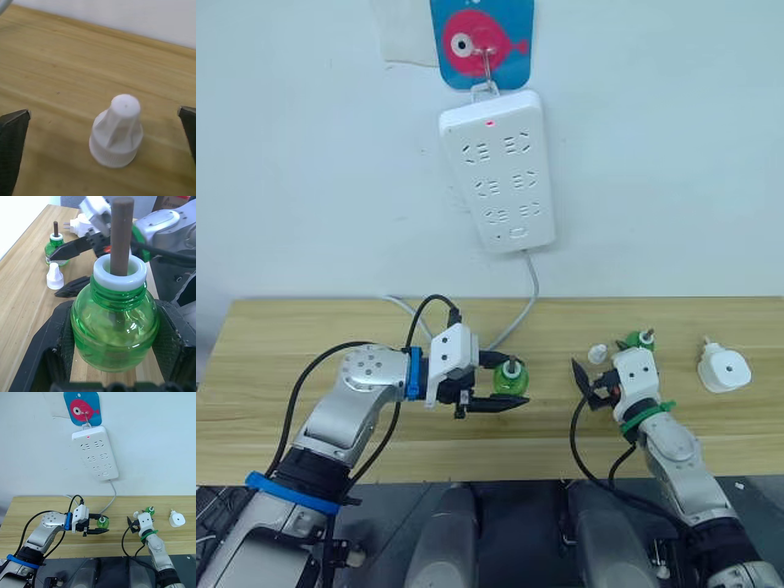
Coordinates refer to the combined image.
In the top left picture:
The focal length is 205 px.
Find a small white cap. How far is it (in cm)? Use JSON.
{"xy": [118, 131], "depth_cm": 8.9}
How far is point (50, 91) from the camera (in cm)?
13.6
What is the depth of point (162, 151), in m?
0.106
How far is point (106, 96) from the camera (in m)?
0.137
